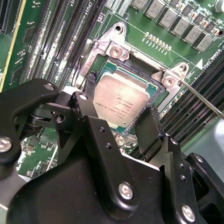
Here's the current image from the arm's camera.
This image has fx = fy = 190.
camera to the cpu at (119, 105) distance pls
Report lengths in inches. 5.9 inches.
How much farther into the scene does the surface at (102, 59) lie than the thin locking lever at (219, 114) in inches? 1.1 inches.
Does the surface at (113, 39) lie farther from the camera than the surface at (146, 113)? No.
